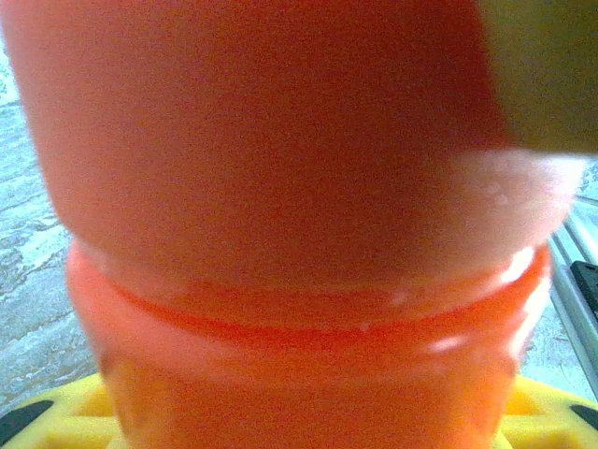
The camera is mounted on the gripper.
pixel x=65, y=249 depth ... 0.31m.
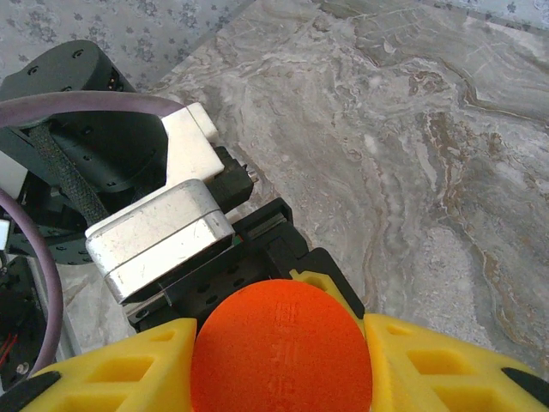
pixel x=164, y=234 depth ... 0.10m.
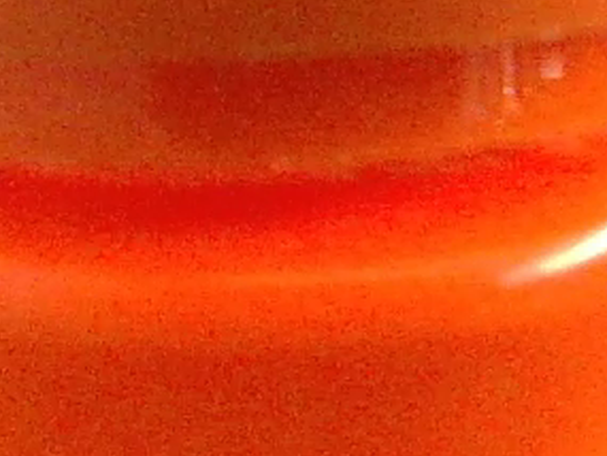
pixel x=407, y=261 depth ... 0.05m.
